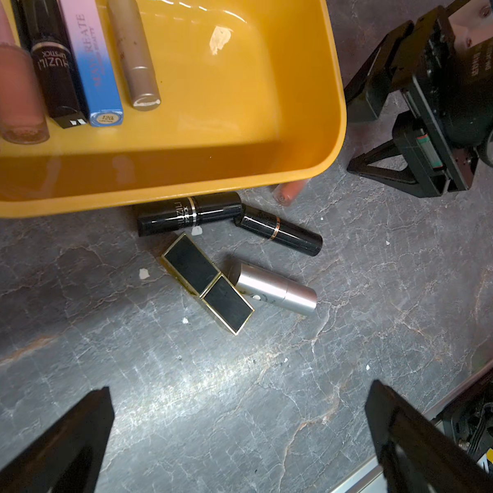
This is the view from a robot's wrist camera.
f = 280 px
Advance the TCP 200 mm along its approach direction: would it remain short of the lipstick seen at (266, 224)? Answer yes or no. no
